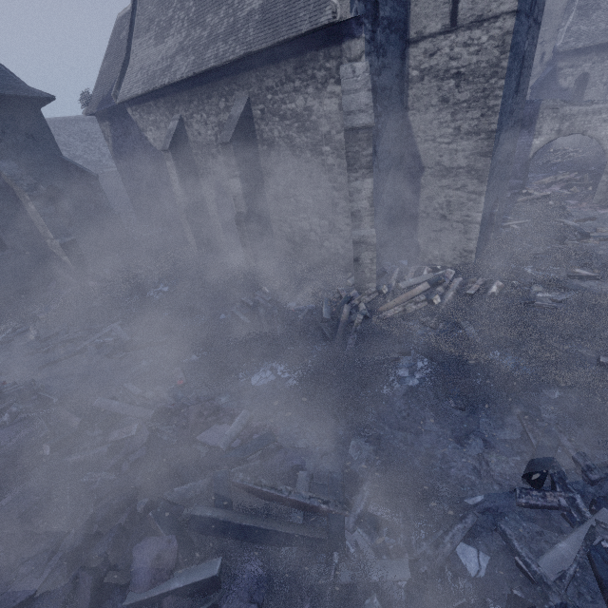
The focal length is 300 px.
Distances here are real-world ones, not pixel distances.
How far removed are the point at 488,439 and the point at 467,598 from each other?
2.34 metres

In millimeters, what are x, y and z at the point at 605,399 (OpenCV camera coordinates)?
(5100, 1614, 5141)

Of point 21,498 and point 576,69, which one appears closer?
point 21,498

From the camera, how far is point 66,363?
8641 mm

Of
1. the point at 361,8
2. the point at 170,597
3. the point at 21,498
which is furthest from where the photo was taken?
the point at 361,8

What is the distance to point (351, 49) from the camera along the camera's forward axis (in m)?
7.30

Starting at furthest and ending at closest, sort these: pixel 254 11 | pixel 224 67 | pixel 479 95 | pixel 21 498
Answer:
pixel 224 67
pixel 254 11
pixel 479 95
pixel 21 498

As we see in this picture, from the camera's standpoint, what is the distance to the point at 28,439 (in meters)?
5.97

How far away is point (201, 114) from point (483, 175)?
10211 millimetres

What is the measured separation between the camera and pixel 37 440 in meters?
5.96

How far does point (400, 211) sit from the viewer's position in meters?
10.6

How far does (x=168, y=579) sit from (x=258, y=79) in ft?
38.4

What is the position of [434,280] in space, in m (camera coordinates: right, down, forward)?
(3.73, -0.66, 8.68)

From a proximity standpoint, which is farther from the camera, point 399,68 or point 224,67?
point 224,67

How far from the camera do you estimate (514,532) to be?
4.05 metres

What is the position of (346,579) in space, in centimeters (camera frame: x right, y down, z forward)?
(52, 337, 372)

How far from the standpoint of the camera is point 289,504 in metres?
4.38

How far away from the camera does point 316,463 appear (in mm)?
5203

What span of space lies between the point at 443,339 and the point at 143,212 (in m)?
21.3

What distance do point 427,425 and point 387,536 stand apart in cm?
201

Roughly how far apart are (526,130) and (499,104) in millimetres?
8961

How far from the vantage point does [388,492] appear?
177 inches

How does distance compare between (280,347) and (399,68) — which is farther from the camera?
(399,68)
